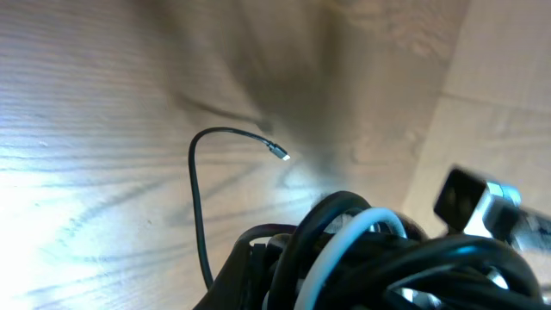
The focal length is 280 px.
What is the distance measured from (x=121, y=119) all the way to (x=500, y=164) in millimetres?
800

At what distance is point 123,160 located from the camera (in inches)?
8.56

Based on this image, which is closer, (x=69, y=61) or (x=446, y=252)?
(x=446, y=252)

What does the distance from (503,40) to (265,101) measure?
65.6 centimetres

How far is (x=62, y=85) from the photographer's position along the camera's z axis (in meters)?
0.174

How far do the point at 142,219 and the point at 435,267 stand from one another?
239 millimetres

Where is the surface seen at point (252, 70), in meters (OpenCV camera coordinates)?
(-0.025, -0.084, 0.274)

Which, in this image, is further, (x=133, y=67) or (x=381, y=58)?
(x=381, y=58)

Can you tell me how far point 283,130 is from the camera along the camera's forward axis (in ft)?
1.113

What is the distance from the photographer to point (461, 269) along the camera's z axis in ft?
0.245

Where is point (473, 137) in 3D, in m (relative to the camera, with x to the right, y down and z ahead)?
(0.490, -0.046, 0.696)

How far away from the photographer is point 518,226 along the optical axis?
6.64 inches

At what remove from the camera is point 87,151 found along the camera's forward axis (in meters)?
0.197

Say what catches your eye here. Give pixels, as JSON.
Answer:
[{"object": "thin black cord", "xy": [196, 185]}, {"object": "cables", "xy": [387, 259]}]

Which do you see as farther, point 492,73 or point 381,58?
point 492,73

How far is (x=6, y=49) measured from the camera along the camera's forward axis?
0.501ft

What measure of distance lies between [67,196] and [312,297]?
0.209 meters

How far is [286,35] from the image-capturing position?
11.37 inches
